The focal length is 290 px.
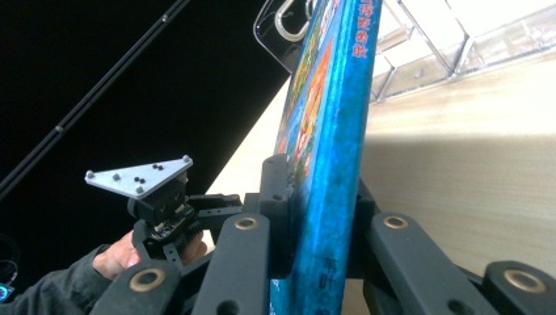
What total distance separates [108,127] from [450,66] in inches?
52.50

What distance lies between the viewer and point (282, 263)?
7.9cm

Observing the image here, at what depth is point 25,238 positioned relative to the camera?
3.904ft

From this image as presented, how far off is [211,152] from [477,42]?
1280 millimetres

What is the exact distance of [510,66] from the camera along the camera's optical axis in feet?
0.664

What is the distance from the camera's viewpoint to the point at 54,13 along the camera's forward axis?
110.9 cm

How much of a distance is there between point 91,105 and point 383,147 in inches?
51.51

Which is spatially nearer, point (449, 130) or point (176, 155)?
point (449, 130)

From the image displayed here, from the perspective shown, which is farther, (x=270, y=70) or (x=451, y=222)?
(x=270, y=70)

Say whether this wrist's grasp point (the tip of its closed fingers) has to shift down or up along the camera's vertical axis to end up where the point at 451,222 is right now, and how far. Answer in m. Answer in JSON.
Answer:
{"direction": "down", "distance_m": 0.031}

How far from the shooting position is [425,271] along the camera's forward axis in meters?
0.055

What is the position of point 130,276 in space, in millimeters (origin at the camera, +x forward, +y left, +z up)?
(56, 29, -24)

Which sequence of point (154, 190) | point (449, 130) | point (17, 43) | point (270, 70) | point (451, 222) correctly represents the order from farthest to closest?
point (270, 70)
point (17, 43)
point (154, 190)
point (449, 130)
point (451, 222)

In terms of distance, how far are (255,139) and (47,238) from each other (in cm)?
120.1

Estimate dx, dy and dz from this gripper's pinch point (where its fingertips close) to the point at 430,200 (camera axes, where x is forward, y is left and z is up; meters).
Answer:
(0.071, -0.090, -0.021)

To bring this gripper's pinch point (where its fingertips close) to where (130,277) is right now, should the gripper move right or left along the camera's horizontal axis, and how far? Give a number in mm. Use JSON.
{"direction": "left", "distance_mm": 38}

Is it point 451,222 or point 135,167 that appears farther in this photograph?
point 135,167

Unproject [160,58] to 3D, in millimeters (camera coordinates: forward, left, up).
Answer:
(1279, 526, 446)

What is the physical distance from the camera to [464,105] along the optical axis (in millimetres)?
212

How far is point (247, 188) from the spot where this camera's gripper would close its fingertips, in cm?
34.1

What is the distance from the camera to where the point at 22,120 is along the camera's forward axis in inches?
44.52

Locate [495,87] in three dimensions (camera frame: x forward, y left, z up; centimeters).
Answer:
(20.1, -15.5, 5.0)

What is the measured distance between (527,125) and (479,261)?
0.290 ft

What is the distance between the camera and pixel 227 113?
142.0 centimetres

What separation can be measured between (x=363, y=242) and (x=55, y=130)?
1.439 meters

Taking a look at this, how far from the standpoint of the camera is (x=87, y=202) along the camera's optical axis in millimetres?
1247

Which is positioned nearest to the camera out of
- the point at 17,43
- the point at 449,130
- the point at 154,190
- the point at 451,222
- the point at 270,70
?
the point at 451,222
